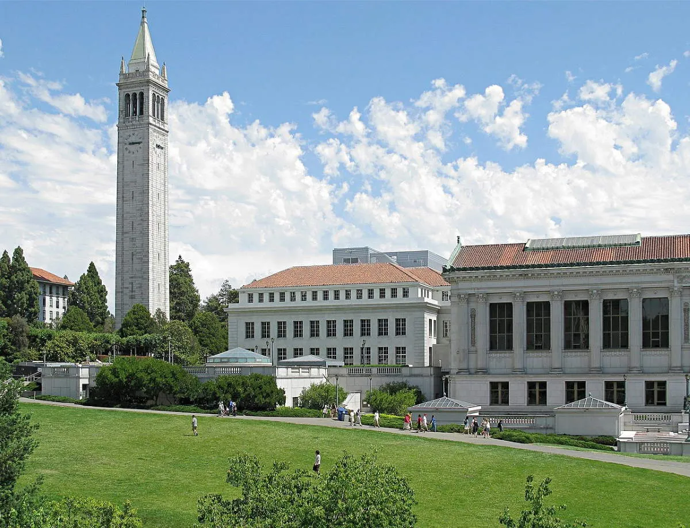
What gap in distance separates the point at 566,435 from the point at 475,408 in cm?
805

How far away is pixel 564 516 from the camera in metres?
39.8

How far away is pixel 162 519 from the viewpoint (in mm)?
37531

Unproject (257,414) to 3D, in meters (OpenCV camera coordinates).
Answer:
(-6.55, 11.25, 67.12)

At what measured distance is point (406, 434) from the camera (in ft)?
197

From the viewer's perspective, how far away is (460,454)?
169 feet

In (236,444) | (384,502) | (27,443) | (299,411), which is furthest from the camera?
(299,411)

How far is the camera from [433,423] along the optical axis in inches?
2518

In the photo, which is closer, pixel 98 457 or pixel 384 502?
pixel 384 502

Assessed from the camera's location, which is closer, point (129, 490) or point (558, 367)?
point (129, 490)

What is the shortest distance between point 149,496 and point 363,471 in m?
18.8

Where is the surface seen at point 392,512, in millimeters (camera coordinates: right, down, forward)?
(1270, 6666, 24062)

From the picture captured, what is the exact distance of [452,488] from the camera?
43.9 meters

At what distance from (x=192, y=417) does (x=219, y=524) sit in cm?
3149

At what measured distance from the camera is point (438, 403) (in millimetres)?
68688

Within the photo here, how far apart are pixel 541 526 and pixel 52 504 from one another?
13.9m

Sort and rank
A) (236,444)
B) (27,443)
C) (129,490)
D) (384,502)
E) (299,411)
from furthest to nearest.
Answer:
(299,411) → (236,444) → (129,490) → (27,443) → (384,502)

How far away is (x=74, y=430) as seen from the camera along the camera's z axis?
179ft

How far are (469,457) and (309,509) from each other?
2756cm

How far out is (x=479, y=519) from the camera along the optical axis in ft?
128

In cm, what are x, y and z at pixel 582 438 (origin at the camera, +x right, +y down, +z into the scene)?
(1710, 1257, 6462)

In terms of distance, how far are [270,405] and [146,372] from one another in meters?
9.96
